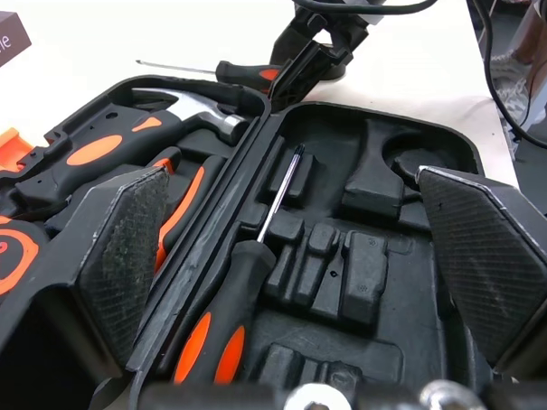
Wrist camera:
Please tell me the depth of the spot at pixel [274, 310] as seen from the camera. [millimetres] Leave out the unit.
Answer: 183
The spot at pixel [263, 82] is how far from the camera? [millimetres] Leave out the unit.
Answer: 312
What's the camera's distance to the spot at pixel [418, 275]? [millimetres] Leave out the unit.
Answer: 198
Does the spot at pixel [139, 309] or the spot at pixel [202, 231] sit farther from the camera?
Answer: spot at pixel [202, 231]
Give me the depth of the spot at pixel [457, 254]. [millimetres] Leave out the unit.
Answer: 79
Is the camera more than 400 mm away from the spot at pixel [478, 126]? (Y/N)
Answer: N
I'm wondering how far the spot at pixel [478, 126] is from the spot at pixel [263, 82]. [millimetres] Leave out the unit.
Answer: 203
